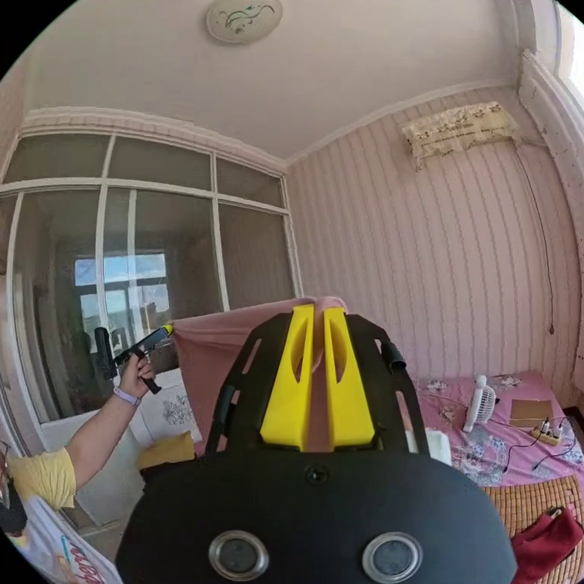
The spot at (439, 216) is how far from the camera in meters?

It's about 1.32 m away.

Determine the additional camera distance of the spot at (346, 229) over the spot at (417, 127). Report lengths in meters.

0.69 m, approximately.

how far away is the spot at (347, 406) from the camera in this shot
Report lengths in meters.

About 0.06 m.

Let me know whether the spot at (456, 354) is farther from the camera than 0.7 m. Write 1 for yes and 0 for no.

1

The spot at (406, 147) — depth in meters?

I'd say 1.41 m.

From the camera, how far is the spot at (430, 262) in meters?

Close to 1.41 m.

